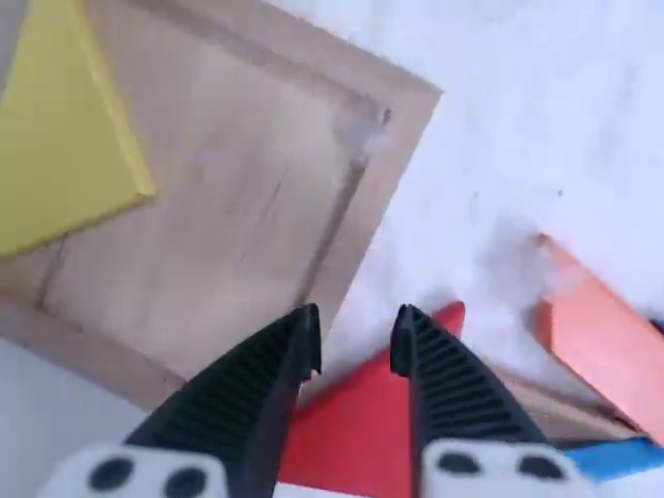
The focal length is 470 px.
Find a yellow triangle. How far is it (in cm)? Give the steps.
Location: (62, 125)
Edge pixels: (14, 53), (80, 228)
Apparent size = √((80 − 14)² + (228 − 53)²) = 187 px
Real size ≈ 5.2 cm
Distance = focal length × real size / apparent size = 470 × 5.2 / 187 = 13.1 cm
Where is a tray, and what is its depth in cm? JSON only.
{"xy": [368, 208], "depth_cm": 13.9}
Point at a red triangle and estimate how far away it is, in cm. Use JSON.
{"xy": [353, 425], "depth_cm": 14.8}
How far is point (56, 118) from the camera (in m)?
0.135
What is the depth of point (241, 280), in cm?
14.6
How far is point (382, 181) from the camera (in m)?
0.137
